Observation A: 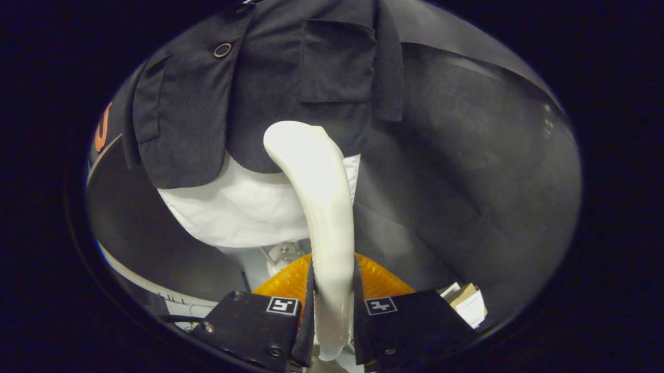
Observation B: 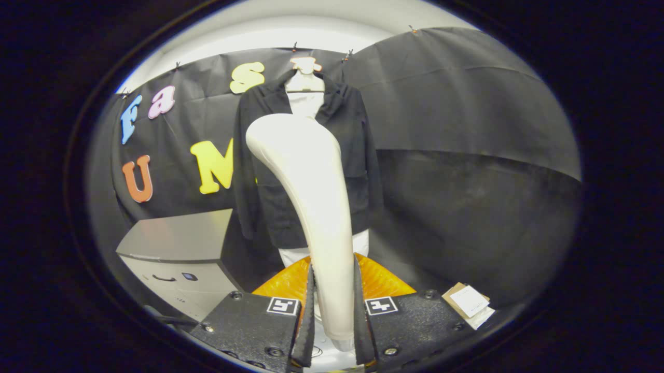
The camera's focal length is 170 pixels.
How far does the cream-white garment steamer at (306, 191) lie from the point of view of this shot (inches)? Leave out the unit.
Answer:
4.6
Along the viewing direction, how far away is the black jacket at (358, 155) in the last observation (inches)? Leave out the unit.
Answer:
20.4
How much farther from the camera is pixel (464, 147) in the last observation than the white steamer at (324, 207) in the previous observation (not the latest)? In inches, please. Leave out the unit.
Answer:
12.2
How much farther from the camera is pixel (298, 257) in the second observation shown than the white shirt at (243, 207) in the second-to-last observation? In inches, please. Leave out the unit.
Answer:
11.5
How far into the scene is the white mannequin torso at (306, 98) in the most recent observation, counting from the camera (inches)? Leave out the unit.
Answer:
16.8
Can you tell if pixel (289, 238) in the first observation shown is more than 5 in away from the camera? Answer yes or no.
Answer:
yes
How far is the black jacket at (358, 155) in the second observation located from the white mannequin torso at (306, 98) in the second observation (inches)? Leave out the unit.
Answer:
10.4
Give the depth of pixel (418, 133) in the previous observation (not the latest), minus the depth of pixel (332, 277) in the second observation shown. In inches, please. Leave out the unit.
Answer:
10.7
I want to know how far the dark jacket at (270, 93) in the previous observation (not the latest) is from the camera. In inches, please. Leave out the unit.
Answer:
5.6
